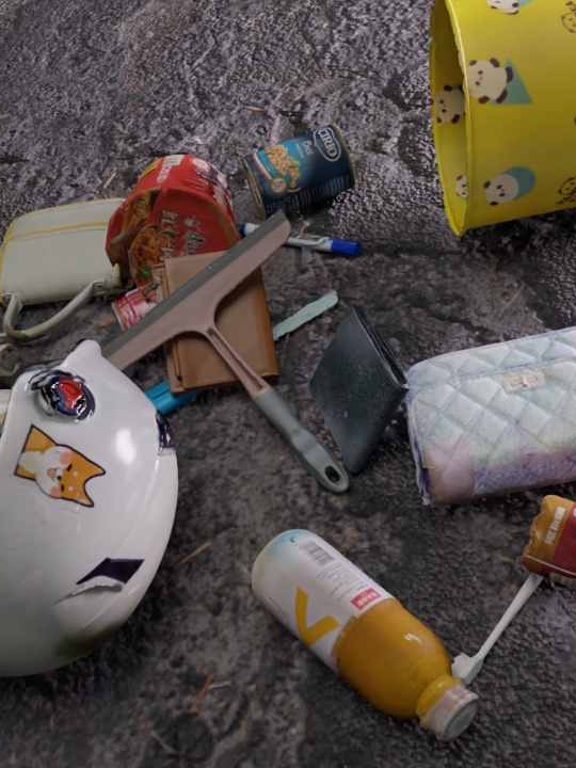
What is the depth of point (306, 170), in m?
1.050
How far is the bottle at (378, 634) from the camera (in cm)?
69.4
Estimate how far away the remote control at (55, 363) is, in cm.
97.9
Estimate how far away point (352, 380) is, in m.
0.837
